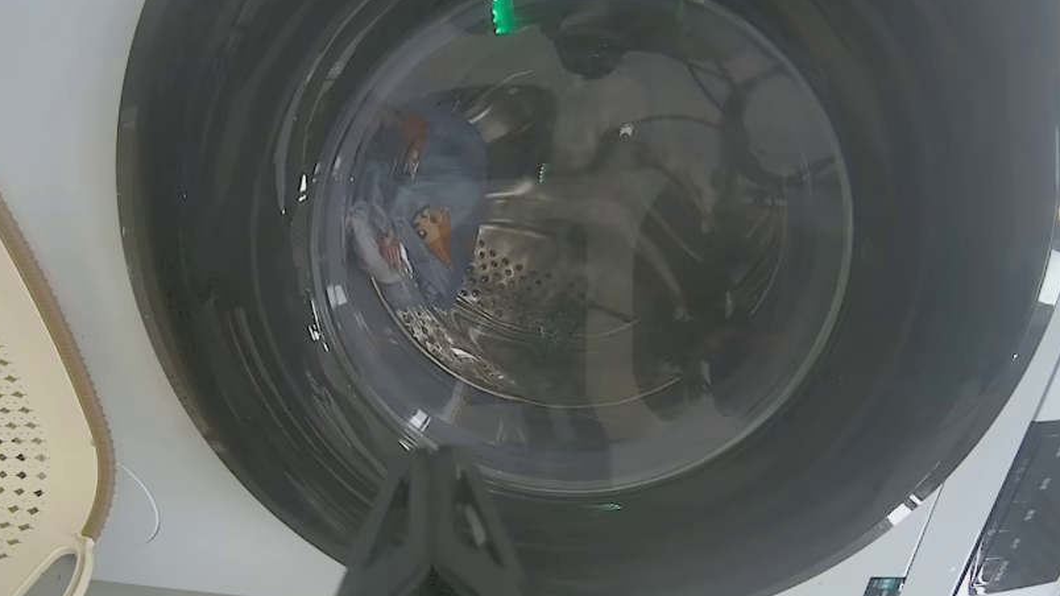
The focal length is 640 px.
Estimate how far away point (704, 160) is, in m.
0.33
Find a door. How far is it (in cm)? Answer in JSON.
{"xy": [202, 284], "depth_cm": 34.2}
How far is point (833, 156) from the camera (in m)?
0.29
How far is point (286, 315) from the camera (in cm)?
36.0
